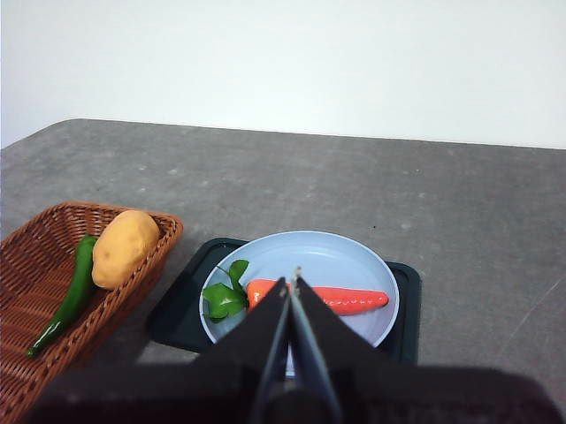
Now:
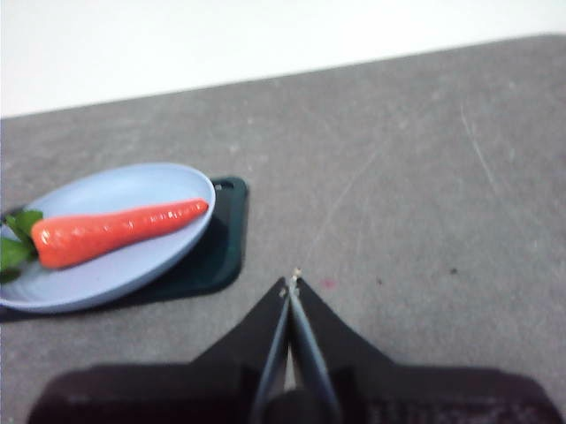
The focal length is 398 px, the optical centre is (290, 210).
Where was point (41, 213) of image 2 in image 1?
[247, 263]
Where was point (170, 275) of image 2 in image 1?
hidden
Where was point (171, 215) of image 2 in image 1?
[356, 300]
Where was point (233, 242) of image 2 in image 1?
[408, 346]
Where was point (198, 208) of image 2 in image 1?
[380, 301]
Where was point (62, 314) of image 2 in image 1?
hidden
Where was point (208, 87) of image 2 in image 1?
[379, 139]
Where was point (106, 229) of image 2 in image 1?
hidden
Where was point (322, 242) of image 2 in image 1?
hidden
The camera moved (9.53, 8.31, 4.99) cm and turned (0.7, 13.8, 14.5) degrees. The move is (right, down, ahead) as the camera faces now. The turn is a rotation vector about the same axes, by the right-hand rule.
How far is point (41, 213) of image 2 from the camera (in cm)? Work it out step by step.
Same point in image 1: (247, 263)
Lens distortion: small
Corrected for the turn = (247, 263) rotated by (-0.7, -13.8, -14.5) degrees = (163, 293)
Shift in x = 163 - 41 = 122 px
Pixels from centre = 163 - 290 = -127 px
Depth = (focal length * move right - pixels from centre * move ahead) / shift = (398 * 9.53 - (-127) * 4.99) / 122 = (3792.94 - (-633.73)) / 122 = 4426.67 / 122 = 36.3 cm
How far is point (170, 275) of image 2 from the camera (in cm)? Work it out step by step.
Same point in image 1: hidden, so can't triangulate
Depth ≈ 31.6 cm
